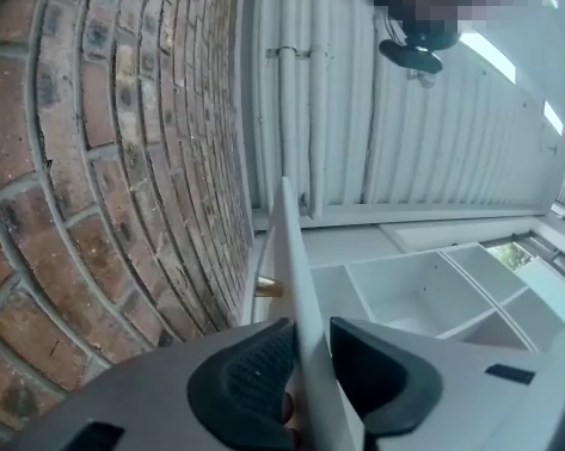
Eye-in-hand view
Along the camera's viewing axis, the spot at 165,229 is 320 mm out.
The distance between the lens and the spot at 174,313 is 307 mm.
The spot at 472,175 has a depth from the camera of 1339 mm.
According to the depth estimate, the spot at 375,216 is 1361 mm from the camera.
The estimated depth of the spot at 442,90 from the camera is 984 mm.
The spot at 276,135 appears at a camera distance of 1160 mm.
